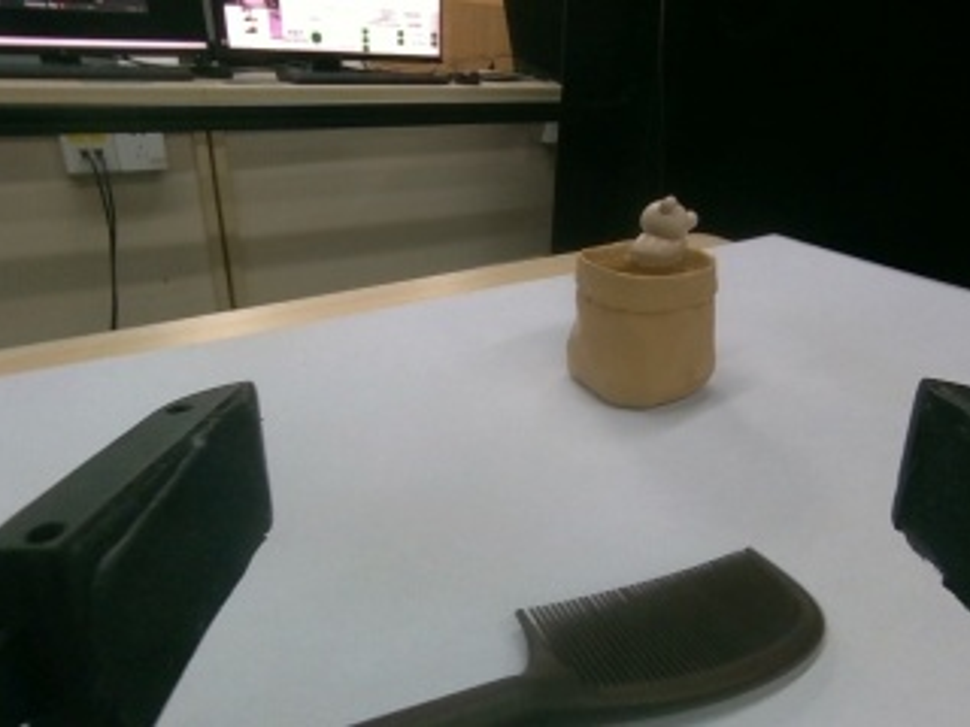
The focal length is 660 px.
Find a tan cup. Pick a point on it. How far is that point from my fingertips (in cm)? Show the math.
Where the fingertips would meet: pixel (569, 407), depth ≈ 11.4 cm
Tan cup: pixel (638, 349), depth ≈ 34.5 cm
Ahead = object depth - fingertip depth = 34.5 - 11.4 = 23.1 cm
Right of the fingertips ≈ 5.6 cm
Down from the fingertips ≈ -1.5 cm
Straight-line distance = √(ahead² + right² + down²) = √(23.1² + 5.6² + (-1.5)²) = 23.8 cm
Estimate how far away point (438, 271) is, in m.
1.780
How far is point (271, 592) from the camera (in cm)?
23.4
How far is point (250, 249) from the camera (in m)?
1.471
